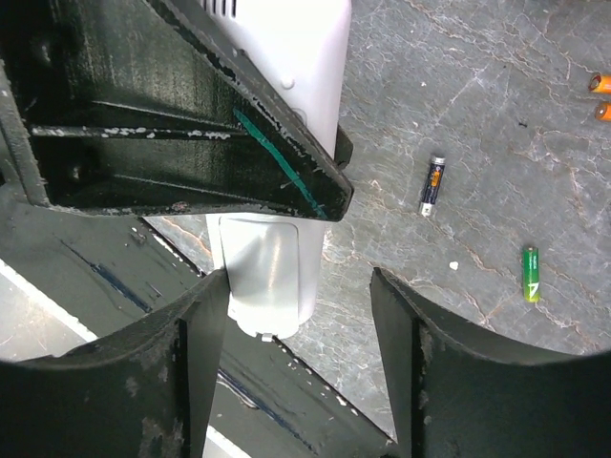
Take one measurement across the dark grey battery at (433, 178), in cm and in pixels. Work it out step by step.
Actual size ≈ 4.3 cm
Edge pixels: (424, 216), (439, 157)
Size in the image = √((439 − 424)² + (216 − 157)²) = 61 px
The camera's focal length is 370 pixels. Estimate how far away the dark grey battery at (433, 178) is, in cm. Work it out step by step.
Depth = focal length × actual size / size in the image = 370 × 4.3 / 61 = 26.1 cm
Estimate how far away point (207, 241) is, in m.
0.299
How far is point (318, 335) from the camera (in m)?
0.318
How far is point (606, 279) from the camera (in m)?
0.282
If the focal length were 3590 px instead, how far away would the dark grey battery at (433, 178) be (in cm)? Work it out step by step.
Depth = focal length × actual size / size in the image = 3590 × 4.3 / 61 = 253.1 cm
